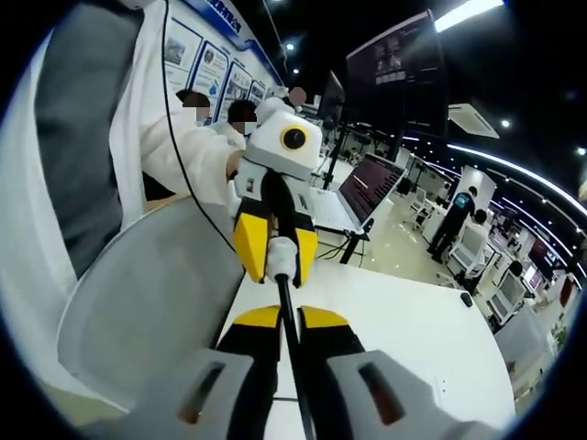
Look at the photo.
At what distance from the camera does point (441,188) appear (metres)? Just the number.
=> 4.29
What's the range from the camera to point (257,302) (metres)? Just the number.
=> 0.43
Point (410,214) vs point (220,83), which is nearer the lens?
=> point (220,83)
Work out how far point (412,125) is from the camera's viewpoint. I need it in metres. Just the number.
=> 0.41
